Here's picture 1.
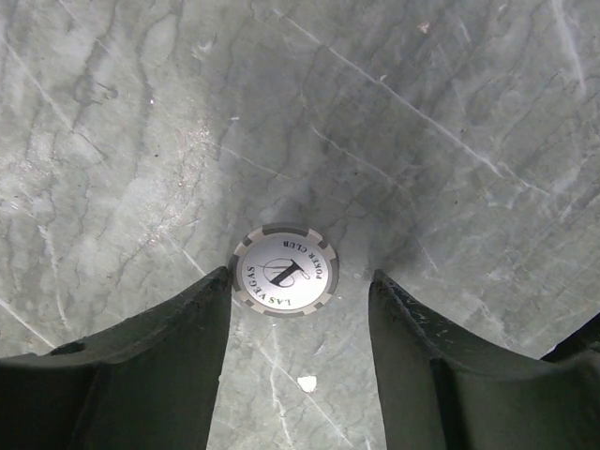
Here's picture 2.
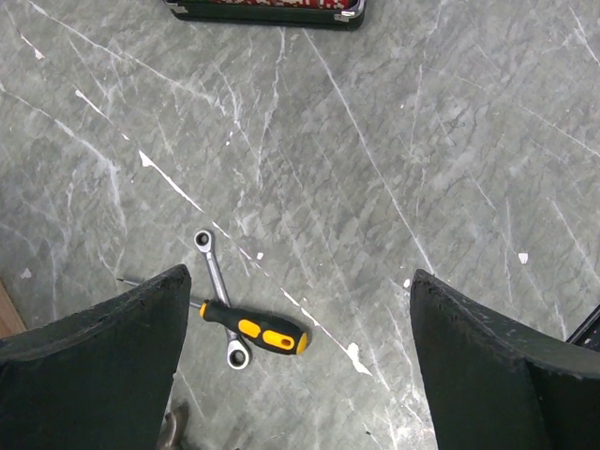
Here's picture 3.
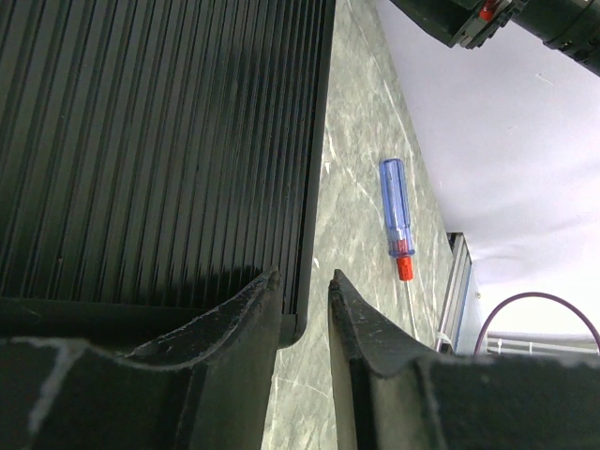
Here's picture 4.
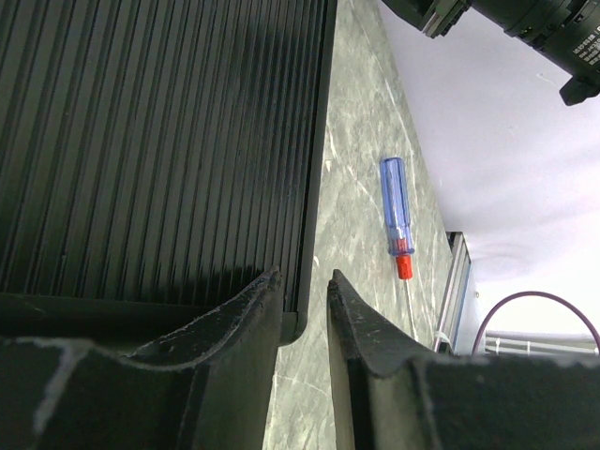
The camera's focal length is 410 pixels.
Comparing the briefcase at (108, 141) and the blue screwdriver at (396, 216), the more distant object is the blue screwdriver.
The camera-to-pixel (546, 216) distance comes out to 0.550 m.
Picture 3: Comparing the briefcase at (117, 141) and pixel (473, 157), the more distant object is pixel (473, 157).
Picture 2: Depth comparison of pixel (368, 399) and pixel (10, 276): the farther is pixel (10, 276).
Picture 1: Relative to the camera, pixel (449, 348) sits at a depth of 0.075 m.
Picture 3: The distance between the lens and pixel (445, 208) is 0.617 m.
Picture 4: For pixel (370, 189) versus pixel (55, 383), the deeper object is pixel (370, 189).
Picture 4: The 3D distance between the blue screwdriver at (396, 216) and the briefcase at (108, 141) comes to 0.312 m.
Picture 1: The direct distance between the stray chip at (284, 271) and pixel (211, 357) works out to 0.043 m.
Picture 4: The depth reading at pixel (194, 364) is 0.062 m.
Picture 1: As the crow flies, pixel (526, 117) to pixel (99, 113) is 0.134 m.
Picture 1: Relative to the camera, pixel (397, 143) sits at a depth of 0.130 m.
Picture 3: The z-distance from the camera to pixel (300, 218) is 0.172 m.
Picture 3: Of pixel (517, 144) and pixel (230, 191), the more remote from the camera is pixel (517, 144).
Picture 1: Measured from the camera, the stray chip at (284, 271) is 0.149 m away.
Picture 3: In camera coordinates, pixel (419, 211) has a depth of 0.484 m.
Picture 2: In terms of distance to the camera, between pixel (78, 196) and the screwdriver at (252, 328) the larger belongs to pixel (78, 196).
